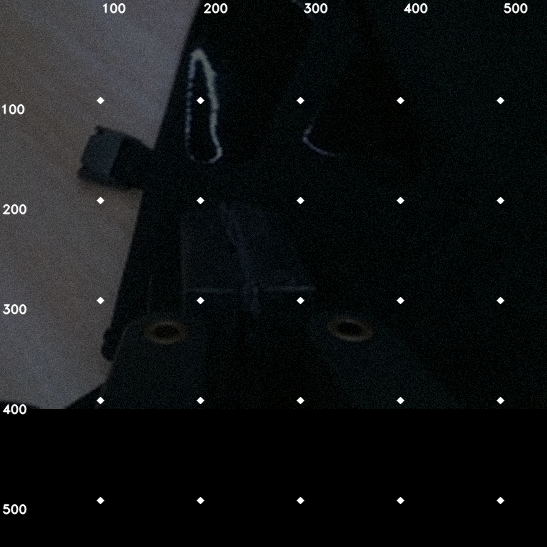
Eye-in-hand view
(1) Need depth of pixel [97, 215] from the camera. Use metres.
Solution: 0.120
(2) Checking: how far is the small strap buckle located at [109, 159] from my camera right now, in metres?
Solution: 0.120
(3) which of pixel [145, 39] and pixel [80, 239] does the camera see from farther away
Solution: pixel [145, 39]
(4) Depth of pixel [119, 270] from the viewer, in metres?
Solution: 0.112
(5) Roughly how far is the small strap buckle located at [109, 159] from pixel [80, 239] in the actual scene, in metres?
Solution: 0.020
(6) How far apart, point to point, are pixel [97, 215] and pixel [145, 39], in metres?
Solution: 0.053
